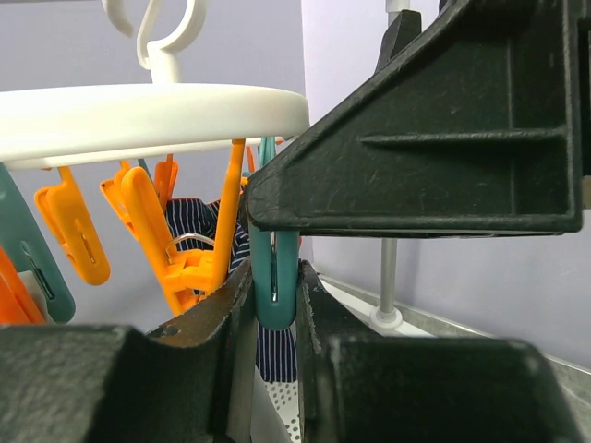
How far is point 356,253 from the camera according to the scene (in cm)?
78.9

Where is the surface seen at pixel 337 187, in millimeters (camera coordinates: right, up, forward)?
(11, 9, 92)

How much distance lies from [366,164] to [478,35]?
0.046 metres

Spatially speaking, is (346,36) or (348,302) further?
(348,302)

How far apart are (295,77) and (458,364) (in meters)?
0.685

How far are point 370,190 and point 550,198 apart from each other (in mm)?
44

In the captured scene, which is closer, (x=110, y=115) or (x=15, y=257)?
(x=110, y=115)

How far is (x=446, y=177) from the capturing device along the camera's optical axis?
0.094 metres

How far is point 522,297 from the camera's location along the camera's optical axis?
0.610 meters

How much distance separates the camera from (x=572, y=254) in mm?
538

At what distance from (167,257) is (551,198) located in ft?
0.349

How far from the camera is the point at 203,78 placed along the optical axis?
0.507 meters

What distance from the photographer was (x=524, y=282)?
598mm

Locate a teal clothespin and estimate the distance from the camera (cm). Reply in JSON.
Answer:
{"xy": [275, 287], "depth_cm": 11.8}

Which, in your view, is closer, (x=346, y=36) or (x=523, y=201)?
(x=523, y=201)

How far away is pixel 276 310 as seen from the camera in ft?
0.383

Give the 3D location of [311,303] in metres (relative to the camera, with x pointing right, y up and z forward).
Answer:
(0.005, -0.021, 0.096)

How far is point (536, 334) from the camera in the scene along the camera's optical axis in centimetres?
62.2
